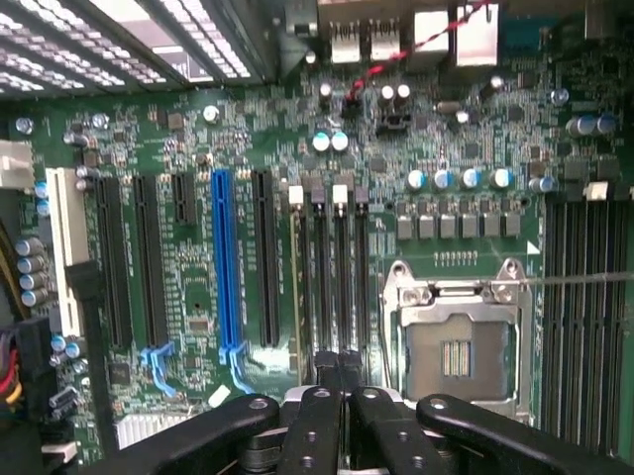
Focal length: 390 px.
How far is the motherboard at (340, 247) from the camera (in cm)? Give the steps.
Physical size ≈ 30.7 cm
Edge pixels: (25, 251), (627, 244)
Size in the image = √((627 - 25)² + (251 - 244)²) = 602 px
Depth = focal length · physical size / size in the image = 390 · 30.7 / 602 = 19.9 cm
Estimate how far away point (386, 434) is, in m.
0.08
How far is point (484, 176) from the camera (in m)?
0.19
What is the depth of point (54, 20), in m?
0.12
